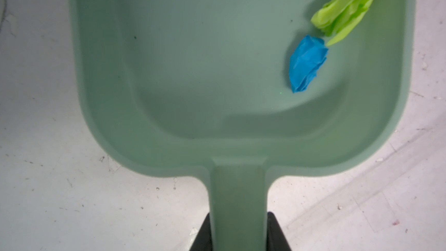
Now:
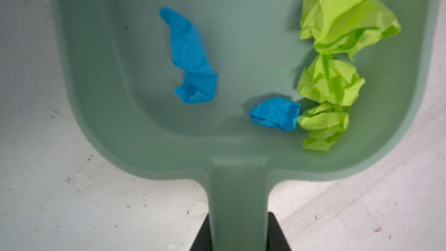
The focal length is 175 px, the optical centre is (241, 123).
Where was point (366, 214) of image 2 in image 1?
[386, 207]
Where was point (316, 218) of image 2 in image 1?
[339, 208]
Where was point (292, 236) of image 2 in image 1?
[313, 226]
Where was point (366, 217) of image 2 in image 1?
[385, 209]
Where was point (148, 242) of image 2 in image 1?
[171, 225]
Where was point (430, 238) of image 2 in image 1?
[444, 234]
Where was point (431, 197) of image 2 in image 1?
out of view
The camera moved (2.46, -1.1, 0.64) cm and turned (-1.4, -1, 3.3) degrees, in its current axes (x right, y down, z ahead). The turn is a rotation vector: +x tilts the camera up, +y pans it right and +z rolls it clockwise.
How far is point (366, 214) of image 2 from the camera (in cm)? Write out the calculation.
In image 1: (386, 207)
Lens distortion: small, but non-square pixels can throw off triangulation
Estimated depth ≈ 11.9 cm
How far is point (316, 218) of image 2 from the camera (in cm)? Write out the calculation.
In image 1: (339, 208)
Lens distortion: small, but non-square pixels can throw off triangulation
Estimated depth ≈ 12.3 cm
